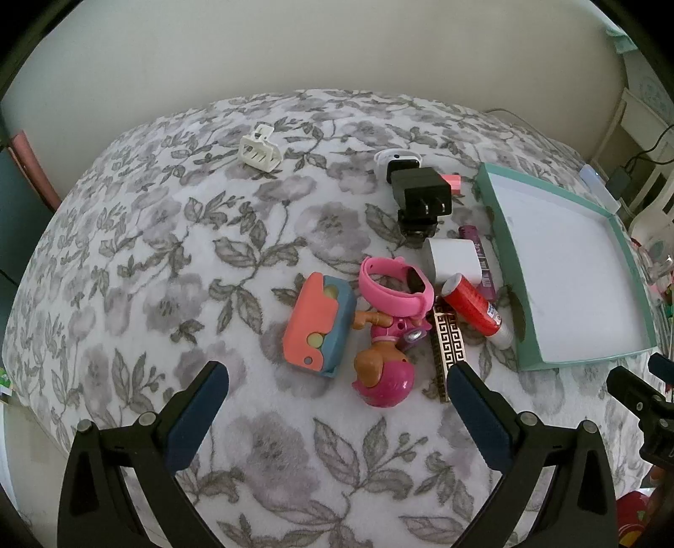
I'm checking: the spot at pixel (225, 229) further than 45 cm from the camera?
No.
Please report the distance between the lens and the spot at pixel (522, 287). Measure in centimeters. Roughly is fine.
17
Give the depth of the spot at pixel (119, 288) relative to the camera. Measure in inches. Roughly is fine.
8
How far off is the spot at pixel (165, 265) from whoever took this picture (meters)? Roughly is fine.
0.23
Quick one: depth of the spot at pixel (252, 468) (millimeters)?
145
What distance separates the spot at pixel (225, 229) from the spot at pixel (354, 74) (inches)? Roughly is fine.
17
